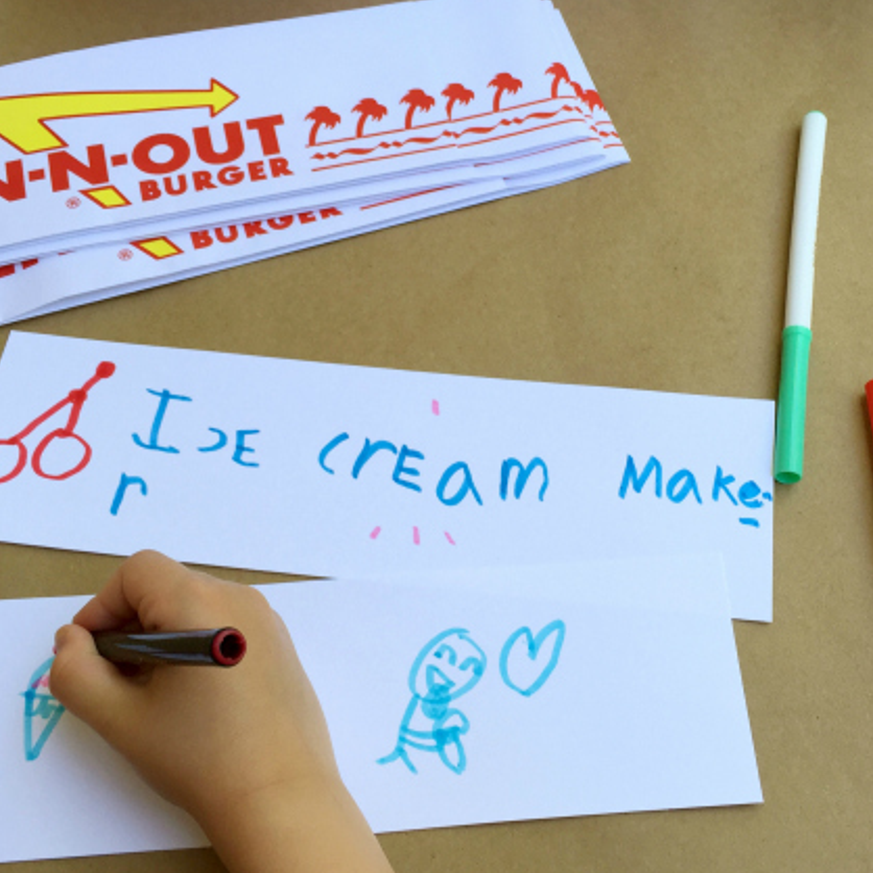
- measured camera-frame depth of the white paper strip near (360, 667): 15in
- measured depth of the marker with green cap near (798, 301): 17in
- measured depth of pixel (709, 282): 17in
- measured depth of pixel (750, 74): 19in
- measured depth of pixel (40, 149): 18in
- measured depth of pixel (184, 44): 19in
